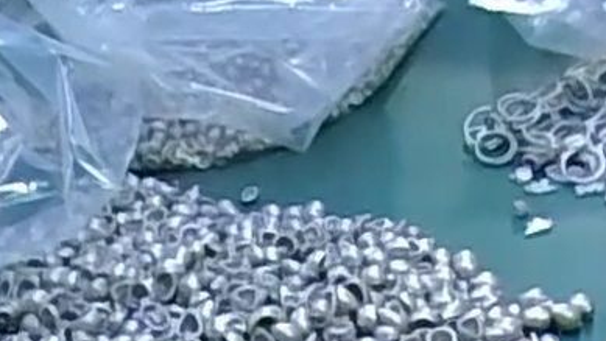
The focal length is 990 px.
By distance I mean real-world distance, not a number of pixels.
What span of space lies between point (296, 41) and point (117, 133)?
0.107 metres

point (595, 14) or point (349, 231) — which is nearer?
point (349, 231)

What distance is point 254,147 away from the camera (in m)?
0.533

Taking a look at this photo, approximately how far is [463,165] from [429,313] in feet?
0.457

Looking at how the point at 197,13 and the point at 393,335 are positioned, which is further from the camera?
the point at 197,13

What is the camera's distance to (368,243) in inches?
16.76

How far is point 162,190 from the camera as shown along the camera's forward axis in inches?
19.50

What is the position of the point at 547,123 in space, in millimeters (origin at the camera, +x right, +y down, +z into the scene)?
(122, -23, 500)

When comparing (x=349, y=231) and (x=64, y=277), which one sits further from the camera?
(x=349, y=231)

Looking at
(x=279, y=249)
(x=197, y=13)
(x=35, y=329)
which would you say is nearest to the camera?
(x=35, y=329)

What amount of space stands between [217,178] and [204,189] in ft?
0.053

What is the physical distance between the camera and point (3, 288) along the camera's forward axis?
1.297ft

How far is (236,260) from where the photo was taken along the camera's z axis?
40.9 cm

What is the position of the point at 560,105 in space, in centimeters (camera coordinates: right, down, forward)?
(13.4, -3.4, 52.0)

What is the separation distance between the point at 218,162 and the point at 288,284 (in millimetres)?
146

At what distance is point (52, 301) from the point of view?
1.227ft

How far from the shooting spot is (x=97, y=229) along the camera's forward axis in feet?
1.514

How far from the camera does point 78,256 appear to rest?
0.434m

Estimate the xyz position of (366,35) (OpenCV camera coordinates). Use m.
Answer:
(0.034, -0.072, 0.527)

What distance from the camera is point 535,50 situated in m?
0.569

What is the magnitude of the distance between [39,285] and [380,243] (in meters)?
0.144

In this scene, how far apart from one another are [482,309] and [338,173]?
0.402ft

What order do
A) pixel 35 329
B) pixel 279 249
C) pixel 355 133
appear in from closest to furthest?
pixel 35 329 → pixel 279 249 → pixel 355 133
